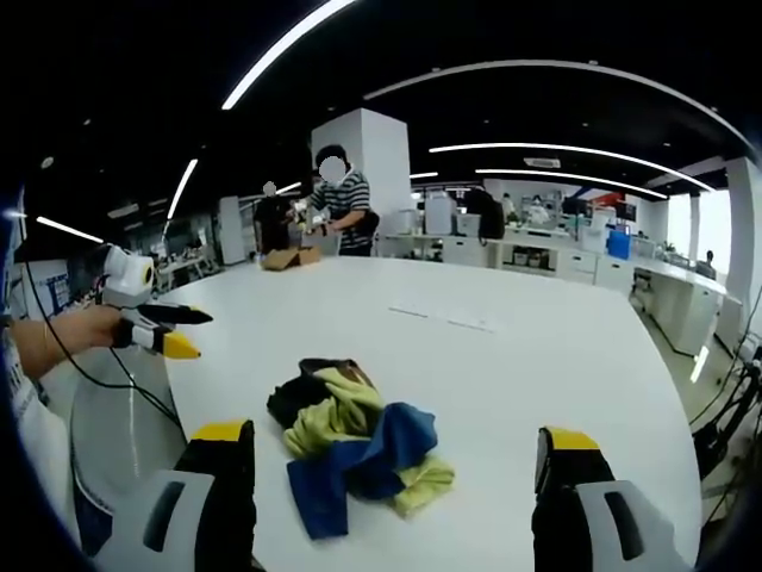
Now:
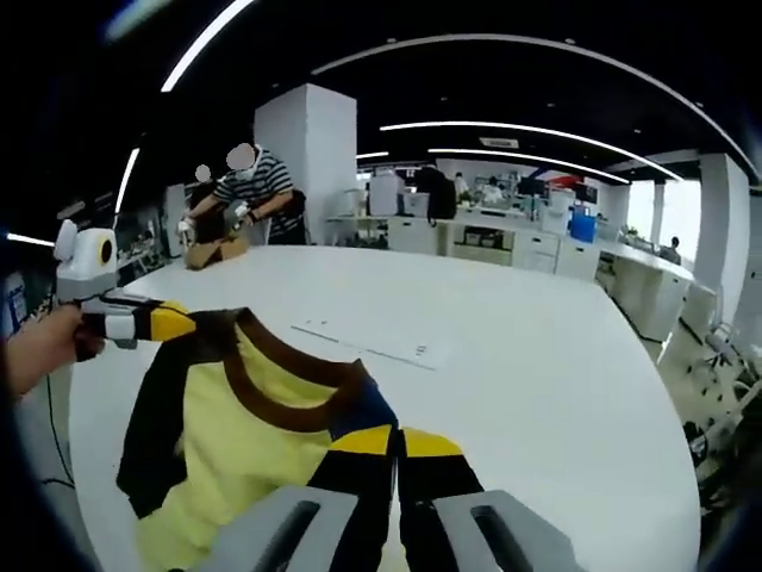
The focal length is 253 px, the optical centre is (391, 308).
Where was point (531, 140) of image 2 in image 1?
[572, 159]
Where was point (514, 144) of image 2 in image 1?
[556, 164]
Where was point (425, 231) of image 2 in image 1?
[477, 251]
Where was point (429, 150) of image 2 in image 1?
[476, 171]
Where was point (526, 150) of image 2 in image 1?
[568, 169]
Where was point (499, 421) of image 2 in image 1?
[533, 358]
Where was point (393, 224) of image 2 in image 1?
[447, 243]
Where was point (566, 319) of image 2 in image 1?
[586, 312]
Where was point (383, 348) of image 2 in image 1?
[457, 321]
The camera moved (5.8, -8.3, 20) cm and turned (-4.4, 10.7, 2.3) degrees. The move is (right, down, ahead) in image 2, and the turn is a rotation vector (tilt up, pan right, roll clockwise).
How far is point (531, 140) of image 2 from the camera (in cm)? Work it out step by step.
In image 1: (572, 159)
Lens distortion: too large to triangulate
Depth by eye ≈ 403.2 cm
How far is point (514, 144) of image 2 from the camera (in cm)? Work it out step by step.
In image 1: (556, 164)
Lens distortion: too large to triangulate
Depth by eye ≈ 436.5 cm
